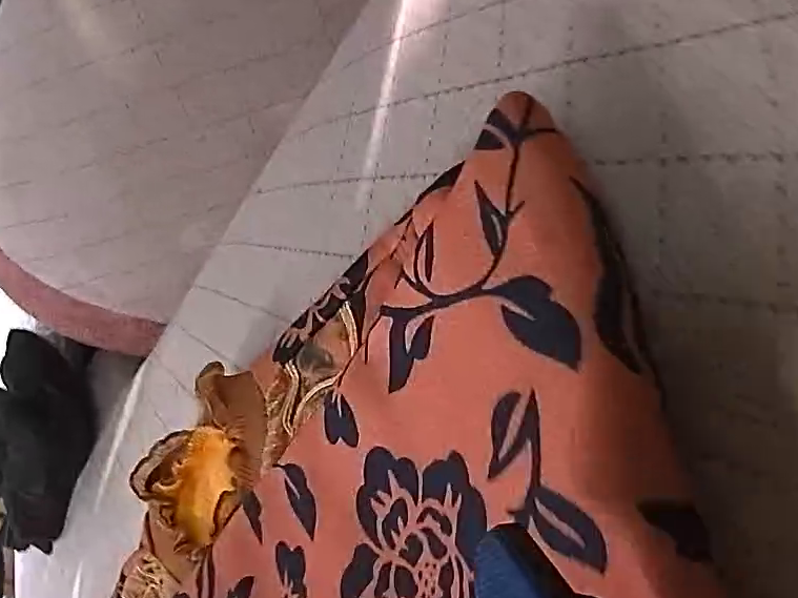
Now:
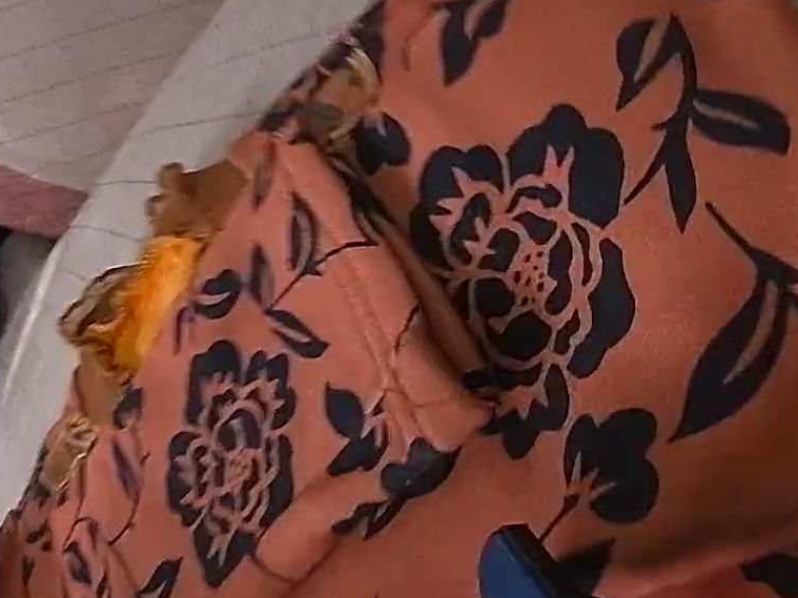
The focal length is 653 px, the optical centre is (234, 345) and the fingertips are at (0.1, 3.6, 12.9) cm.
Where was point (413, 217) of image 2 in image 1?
[359, 495]
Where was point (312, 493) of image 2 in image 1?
out of view
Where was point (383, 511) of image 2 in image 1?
out of view
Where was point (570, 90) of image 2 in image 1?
[462, 441]
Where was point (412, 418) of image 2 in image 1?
out of view
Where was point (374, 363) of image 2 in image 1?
out of view
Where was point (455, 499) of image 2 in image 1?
out of view
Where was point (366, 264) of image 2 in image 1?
[329, 521]
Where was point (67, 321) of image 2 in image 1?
[137, 476]
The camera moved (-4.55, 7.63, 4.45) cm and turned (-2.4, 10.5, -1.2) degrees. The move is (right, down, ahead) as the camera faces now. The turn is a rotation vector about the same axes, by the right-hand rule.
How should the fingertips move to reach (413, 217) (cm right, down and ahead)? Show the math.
In image 1: (359, 495)
Lens distortion: small
With the camera's turn undone = (359, 495) rotated by (2.4, -10.5, 1.2) degrees = (234, 465)
Disparity in y = 465 − 217 = 248 px
Pixels from centre = 465 − 345 = 120 px
Depth = (focal length × move down − pixels from centre × move ahead) / disparity = (653 × 7.63 − 120 × 4.45) / 248 = (4982.39 − 534) / 248 = 4448.39 / 248 = 17.9 cm
Right of the camera ≈ 5.1 cm
Down from the camera ≈ -3.7 cm
From the fingertips = (right, down, depth) − fingertips = (5.1, -3.7, 17.9) − (0.1, 3.6, 12.9) = (5.0, -7.3, 5.0) cm
Between the fingers? no
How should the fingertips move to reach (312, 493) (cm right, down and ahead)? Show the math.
In image 1: out of view, so can't triangulate
Estimated depth ≈ 17.8 cm
Right of the camera = (x − centre x) × depth / focal length = (312 − 234) × 17.8 / 653 = 2.1 cm
Down from the camera = (y − centre y) × depth / focal length = (493 − 345) × 17.8 / 653 = 4.0 cm
From the fingertips = (right, down, depth) − fingertips = (2.1, 4.0, 17.8) − (0.1, 3.6, 12.9) = (2.0, 0.4, 4.9) cm
Between the fingers? no
